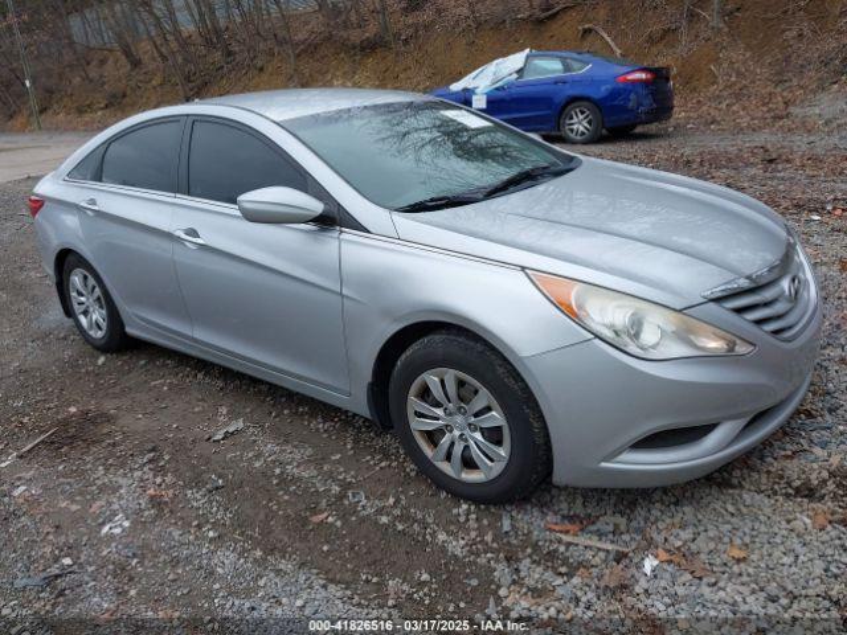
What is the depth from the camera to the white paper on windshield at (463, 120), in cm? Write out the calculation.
Opposite edges: (440, 112), (491, 125)
Real size parallel to the image plane ≈ 29.9 cm
Size in pixels = √((491 − 440)² + (125 − 112)²) = 53 px
Focal length ≈ 770 px
Depth = focal length × real size / size in pixels = 770 × 29.9 / 53 = 434.4 cm
